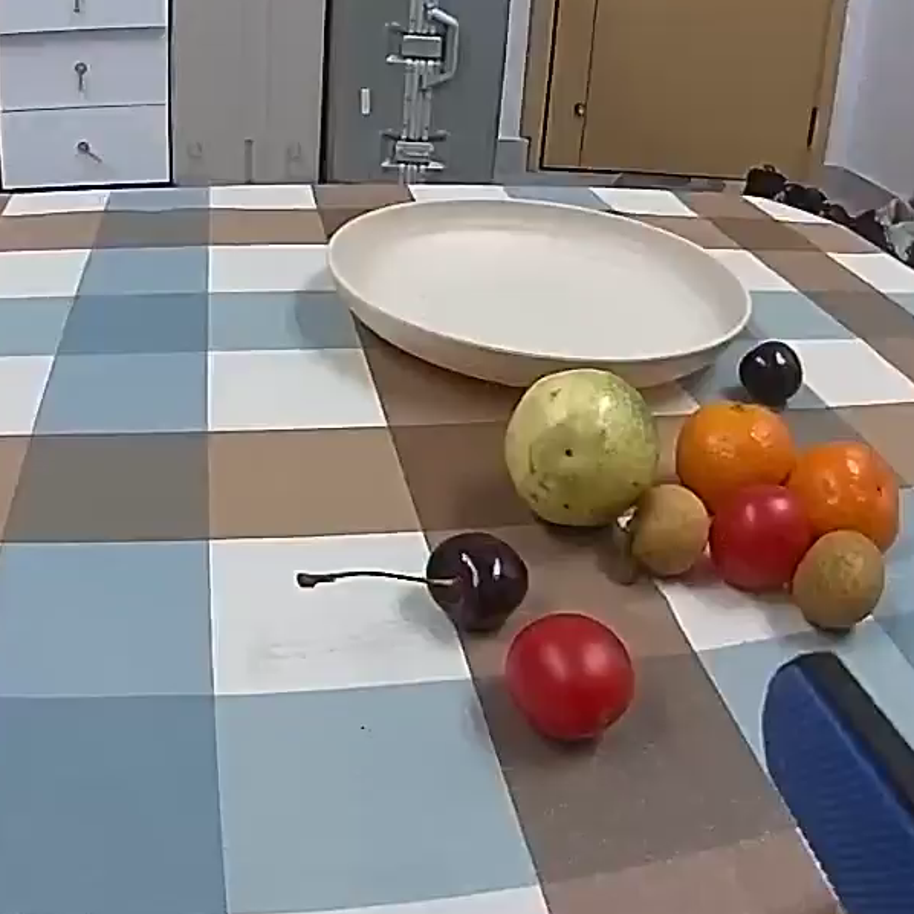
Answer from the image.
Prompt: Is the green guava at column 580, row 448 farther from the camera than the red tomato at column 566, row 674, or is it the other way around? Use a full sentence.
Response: Seen from the camera, of the green guava at column 580, row 448 and the red tomato at column 566, row 674 the further one is the green guava.

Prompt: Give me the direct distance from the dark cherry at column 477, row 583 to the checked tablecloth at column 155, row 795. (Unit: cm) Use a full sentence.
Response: The distance of the dark cherry at column 477, row 583 from the checked tablecloth at column 155, row 795 is about 10.1 cm.

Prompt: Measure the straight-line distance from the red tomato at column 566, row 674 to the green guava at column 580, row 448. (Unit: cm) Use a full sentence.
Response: Going straight from the red tomato at column 566, row 674 to the green guava at column 580, row 448 covers 8.1 cm.

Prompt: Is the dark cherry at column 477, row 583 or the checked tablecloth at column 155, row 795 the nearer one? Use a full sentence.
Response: From the camera's viewpoint, the closer of the dark cherry at column 477, row 583 and the checked tablecloth at column 155, row 795 is the checked tablecloth.

